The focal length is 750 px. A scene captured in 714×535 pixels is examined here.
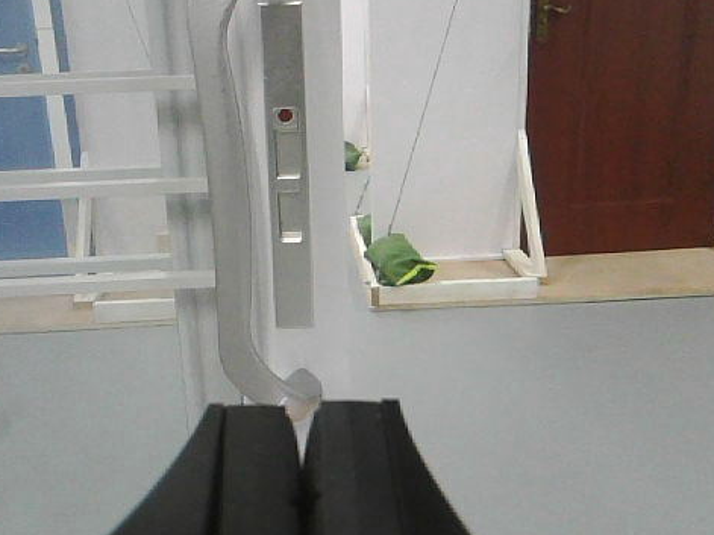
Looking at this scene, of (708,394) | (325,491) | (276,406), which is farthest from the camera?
(708,394)

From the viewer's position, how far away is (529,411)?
6.689 ft

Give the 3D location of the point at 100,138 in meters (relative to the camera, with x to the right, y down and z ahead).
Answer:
(-0.175, -0.088, 0.502)

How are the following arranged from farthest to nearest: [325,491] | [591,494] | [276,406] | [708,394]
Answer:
[708,394], [591,494], [276,406], [325,491]

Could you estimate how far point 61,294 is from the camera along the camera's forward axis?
53.8cm

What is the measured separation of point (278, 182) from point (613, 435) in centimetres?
166.7

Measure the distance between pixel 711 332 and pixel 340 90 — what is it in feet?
7.675

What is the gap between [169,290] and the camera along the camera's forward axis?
0.523 meters

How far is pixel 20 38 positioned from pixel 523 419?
174.3 cm

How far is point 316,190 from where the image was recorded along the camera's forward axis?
0.497 meters

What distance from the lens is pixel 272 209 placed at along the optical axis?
49.2 cm

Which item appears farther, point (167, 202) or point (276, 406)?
point (167, 202)

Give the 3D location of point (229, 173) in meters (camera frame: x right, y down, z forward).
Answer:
(-0.073, -0.054, 0.426)

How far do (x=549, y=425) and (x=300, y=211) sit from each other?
1.628 m

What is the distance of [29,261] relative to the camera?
21.13 inches

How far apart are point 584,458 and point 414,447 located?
6.024 ft

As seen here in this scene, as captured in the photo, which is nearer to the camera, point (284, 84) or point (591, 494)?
point (284, 84)

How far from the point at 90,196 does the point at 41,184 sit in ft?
0.117

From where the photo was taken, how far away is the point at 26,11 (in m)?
0.483

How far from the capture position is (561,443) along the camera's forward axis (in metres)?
1.887

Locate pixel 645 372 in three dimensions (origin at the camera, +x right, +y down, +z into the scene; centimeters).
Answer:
(83.9, 30.7, 228.0)

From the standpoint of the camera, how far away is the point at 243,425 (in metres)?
0.106

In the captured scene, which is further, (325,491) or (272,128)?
(272,128)
